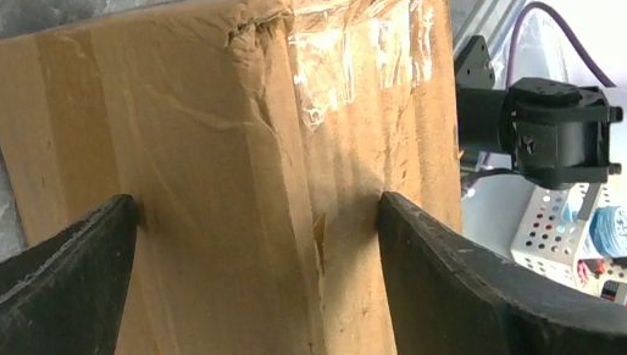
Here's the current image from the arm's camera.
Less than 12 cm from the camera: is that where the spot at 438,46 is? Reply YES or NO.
NO
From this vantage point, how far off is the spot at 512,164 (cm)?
50.4 cm
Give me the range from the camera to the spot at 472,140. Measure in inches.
20.7 in
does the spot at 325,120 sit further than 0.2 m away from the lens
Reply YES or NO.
NO
